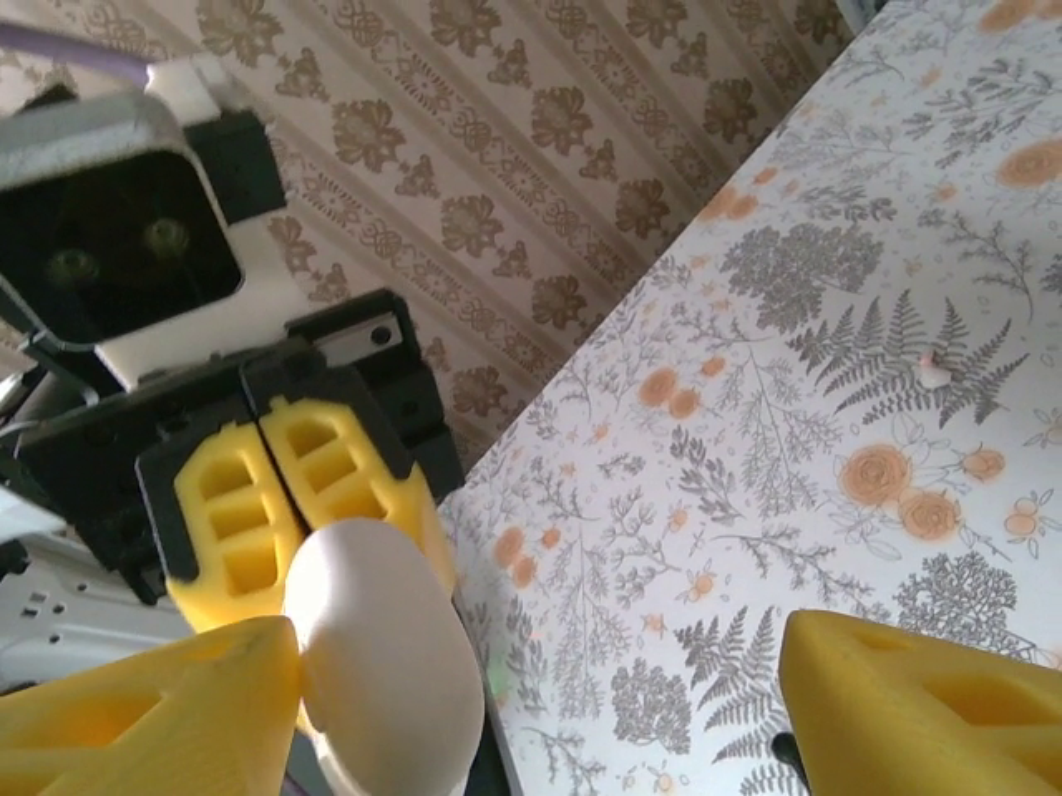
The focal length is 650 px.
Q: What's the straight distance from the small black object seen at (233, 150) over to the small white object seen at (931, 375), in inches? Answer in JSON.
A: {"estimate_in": 15.7}
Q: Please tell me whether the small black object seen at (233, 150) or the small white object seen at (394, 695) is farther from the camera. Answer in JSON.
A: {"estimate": "small black object"}
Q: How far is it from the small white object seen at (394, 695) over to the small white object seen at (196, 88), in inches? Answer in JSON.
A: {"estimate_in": 5.6}
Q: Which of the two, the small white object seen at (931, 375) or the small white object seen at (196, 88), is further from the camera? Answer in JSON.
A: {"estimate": "small white object seen at (931, 375)"}
